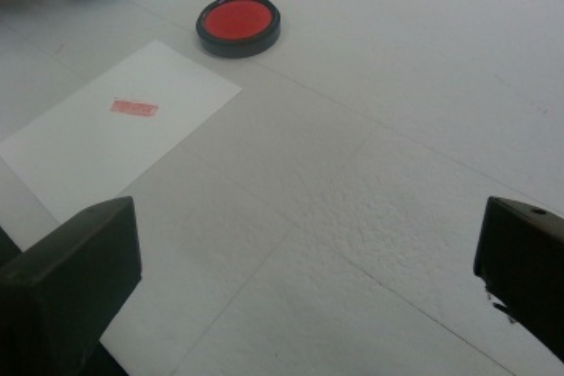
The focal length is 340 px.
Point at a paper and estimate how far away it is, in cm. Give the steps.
Pixel: (79, 154)
Edge pixels: (30, 187), (207, 69)
Size in the image = √((207 - 30)² + (187 - 69)²) = 213 px
Physical size ≈ 14.7 cm
Distance from the camera = focal length · physical size / size in the image = 340 · 14.7 / 213 = 23.5 cm
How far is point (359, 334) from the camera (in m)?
0.160
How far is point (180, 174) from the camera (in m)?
0.215
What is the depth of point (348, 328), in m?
0.161
